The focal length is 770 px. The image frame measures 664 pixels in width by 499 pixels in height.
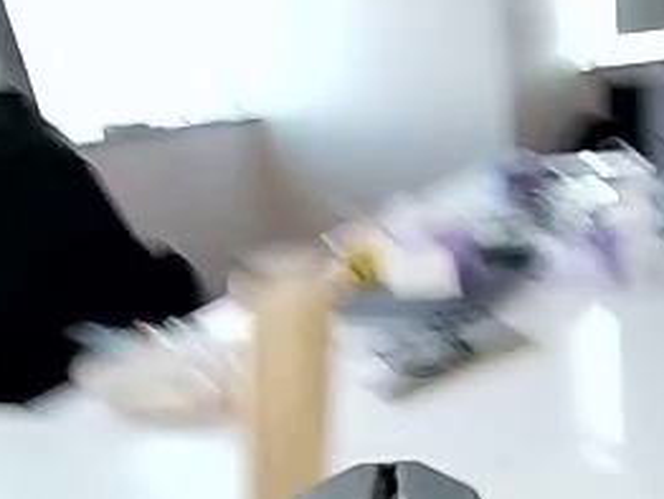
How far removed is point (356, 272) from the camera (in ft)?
3.65

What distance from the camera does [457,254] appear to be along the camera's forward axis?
3.244 feet

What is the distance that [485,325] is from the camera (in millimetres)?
893

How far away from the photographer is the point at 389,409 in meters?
0.71

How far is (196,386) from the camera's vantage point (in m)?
0.76

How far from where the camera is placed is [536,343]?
82.2cm

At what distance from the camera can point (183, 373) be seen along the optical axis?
78.1cm

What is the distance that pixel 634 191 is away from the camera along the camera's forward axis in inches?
49.31

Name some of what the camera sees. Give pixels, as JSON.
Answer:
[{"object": "black chair", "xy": [39, 244]}]
